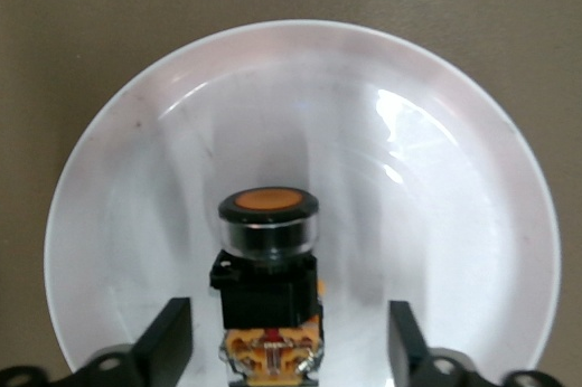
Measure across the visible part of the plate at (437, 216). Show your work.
Physical size ~ 18.3 cm
Edges: (48, 224), (556, 224)
Apparent size = 556 - 48 = 508 px
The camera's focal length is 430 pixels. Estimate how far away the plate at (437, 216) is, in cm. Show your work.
Distance from the camera = focal length * physical size / apparent size = 430 * 18.3 / 508 = 15.5 cm
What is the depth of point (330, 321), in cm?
17.4
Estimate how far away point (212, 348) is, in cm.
17.5
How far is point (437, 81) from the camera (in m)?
0.150
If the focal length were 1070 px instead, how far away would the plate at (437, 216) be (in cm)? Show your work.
Distance from the camera = focal length * physical size / apparent size = 1070 * 18.3 / 508 = 38.5 cm
